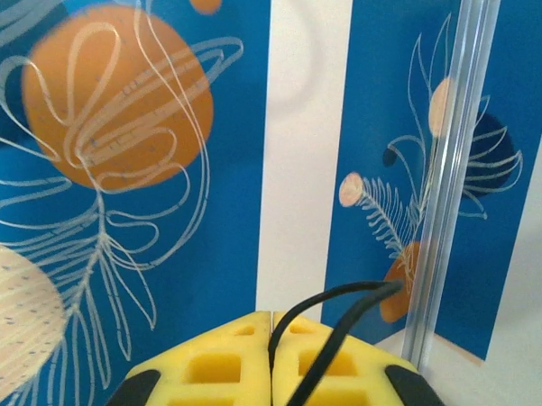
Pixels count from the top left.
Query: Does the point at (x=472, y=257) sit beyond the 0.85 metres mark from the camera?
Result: No.
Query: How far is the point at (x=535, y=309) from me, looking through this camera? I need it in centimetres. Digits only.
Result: 57
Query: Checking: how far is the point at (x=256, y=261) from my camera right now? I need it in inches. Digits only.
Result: 18
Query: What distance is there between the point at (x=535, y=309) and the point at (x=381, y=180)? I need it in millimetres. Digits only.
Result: 324
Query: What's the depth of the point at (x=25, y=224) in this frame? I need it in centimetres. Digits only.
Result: 29
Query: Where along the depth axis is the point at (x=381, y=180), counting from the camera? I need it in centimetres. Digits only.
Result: 56
